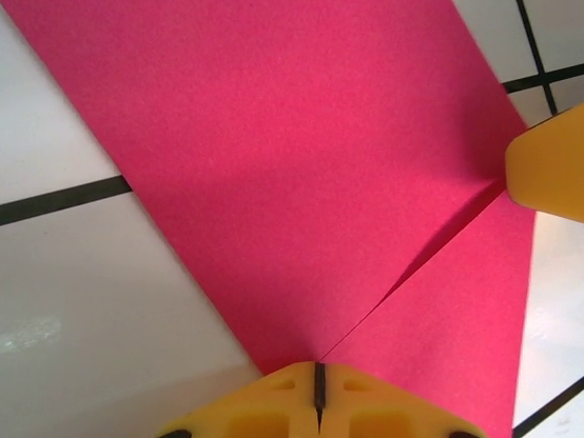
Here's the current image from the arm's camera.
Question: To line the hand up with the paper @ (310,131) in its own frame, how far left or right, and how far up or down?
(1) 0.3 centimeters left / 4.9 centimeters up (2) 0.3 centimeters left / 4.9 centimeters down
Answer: 1

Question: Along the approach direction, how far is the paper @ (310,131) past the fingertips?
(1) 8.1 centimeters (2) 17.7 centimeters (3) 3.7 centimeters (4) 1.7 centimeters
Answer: 3

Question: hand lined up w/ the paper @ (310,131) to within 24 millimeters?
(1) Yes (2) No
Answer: 2

